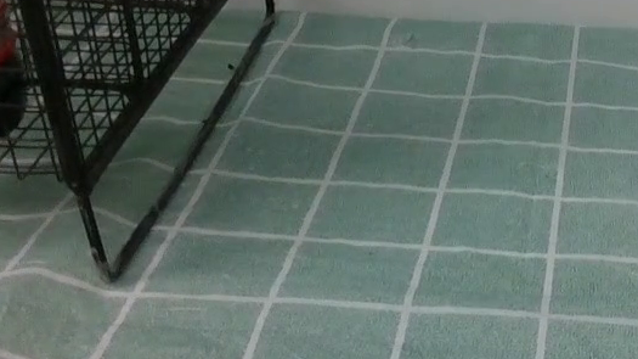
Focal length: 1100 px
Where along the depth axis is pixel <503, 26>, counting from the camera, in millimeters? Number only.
561
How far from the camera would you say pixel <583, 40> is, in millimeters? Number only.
545
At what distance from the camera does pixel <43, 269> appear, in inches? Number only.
16
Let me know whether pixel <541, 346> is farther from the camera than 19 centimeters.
yes
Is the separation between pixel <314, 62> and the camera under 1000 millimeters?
yes
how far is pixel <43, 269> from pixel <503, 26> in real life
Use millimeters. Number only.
268
